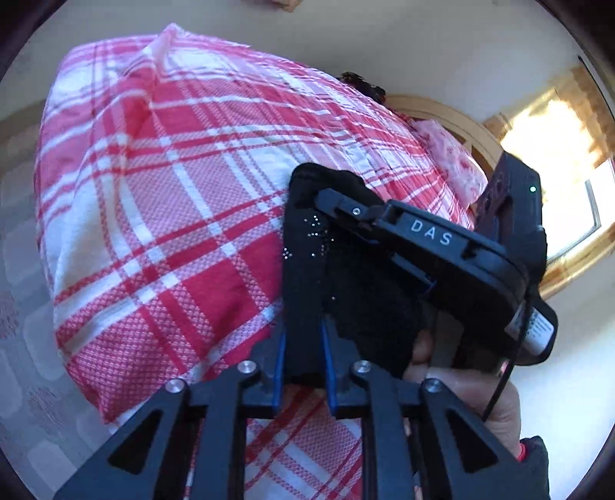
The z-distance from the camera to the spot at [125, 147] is 9.1 cm.
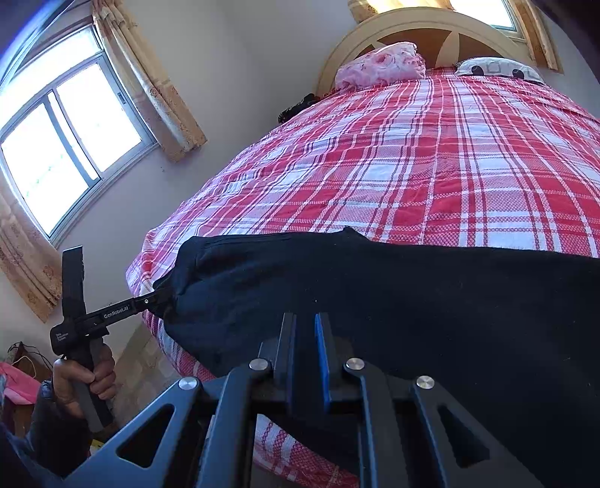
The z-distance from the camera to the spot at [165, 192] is 130.7 cm.
